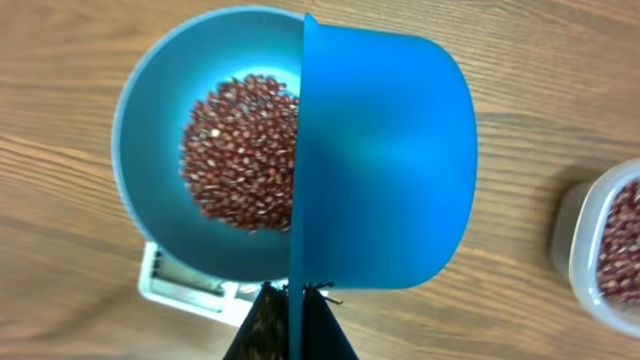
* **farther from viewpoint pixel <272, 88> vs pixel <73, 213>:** Pixel <73, 213>.
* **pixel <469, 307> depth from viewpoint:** 34 cm.
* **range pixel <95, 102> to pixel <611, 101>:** 44 cm.
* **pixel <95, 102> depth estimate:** 33 cm.
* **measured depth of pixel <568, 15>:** 33 cm.
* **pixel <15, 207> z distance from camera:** 34 cm.
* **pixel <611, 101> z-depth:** 33 cm.
